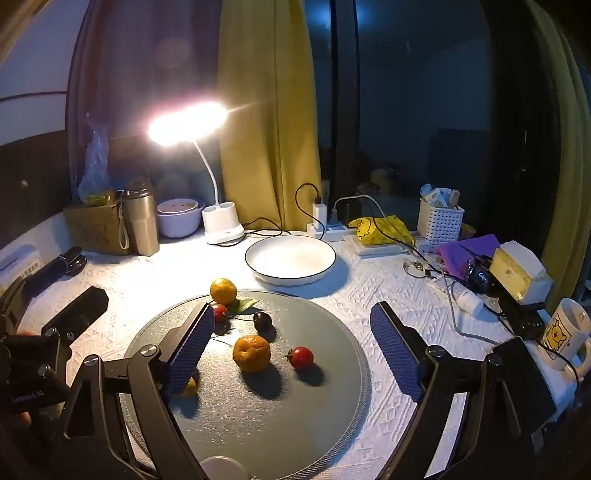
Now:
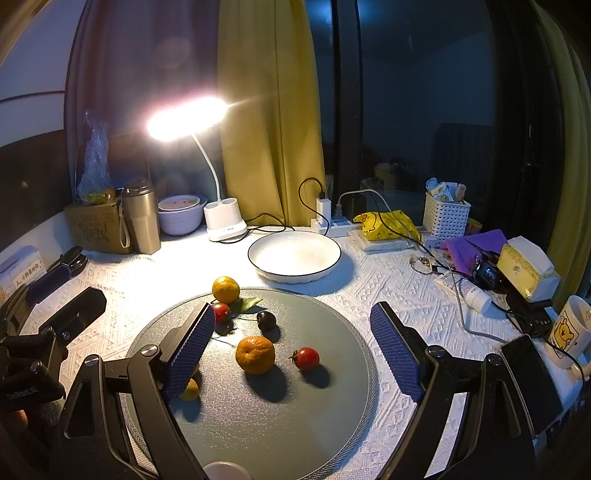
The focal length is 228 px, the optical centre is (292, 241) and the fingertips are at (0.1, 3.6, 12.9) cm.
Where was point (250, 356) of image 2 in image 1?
[247, 354]
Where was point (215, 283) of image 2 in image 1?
[213, 284]
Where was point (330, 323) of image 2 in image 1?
[324, 324]
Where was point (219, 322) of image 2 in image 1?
[217, 322]
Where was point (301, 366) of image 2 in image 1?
[296, 364]
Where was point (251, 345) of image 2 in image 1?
[248, 343]
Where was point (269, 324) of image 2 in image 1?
[265, 324]
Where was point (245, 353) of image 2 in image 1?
[241, 351]
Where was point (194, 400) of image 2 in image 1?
[192, 397]
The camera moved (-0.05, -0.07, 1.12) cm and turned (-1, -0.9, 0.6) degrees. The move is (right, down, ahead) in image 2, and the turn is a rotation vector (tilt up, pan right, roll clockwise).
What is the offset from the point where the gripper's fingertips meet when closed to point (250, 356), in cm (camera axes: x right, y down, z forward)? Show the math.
In image 1: (247, 354)
Lens distortion: too large to triangulate
Depth ≈ 21.3 cm
Right of the camera ≈ -4.3 cm
Down from the camera ≈ 11.9 cm
From the fingertips = (right, down, depth) - fingertips = (-4.3, 11.9, 21.3) - (0.1, 3.6, 12.9) = (-4.4, 8.3, 8.4) cm
Is that point where the fingertips would close? no
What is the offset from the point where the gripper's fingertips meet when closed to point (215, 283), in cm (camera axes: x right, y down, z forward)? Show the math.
In image 1: (213, 284)
Lens distortion: small
With the camera's turn undone = (213, 284) rotated by (1, 0.9, -0.6) degrees = (218, 280)
Parallax in x = 218 - 215 = 3 px, too small to triangulate
Depth ≈ 32.4 cm
Right of the camera ≈ -11.5 cm
Down from the camera ≈ 6.3 cm
From the fingertips = (right, down, depth) - fingertips = (-11.5, 6.3, 32.4) - (0.1, 3.6, 12.9) = (-11.6, 2.7, 19.5) cm
Is that point where the fingertips would close? no
